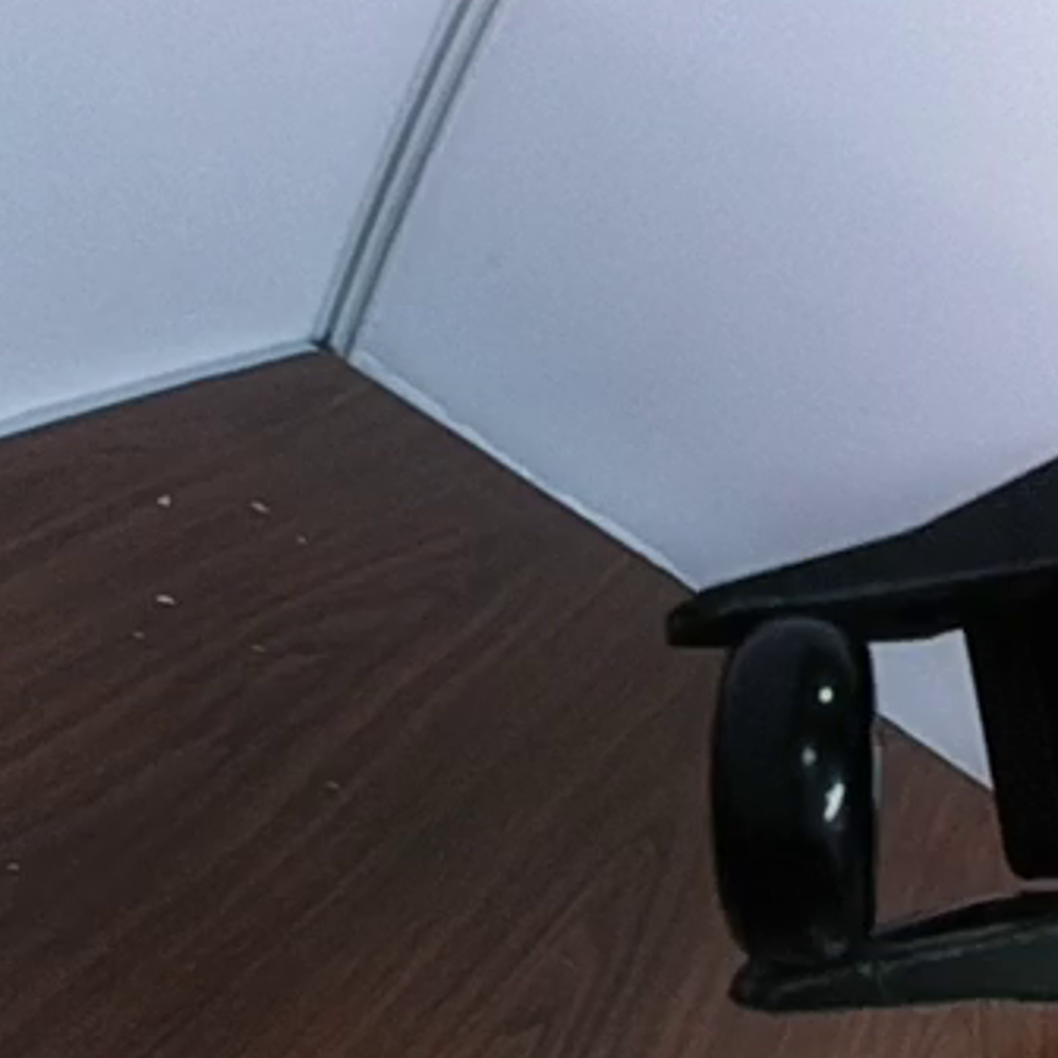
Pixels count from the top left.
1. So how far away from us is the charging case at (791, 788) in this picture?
12.6cm
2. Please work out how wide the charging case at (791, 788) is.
2.0cm
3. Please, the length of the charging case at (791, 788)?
4.5cm
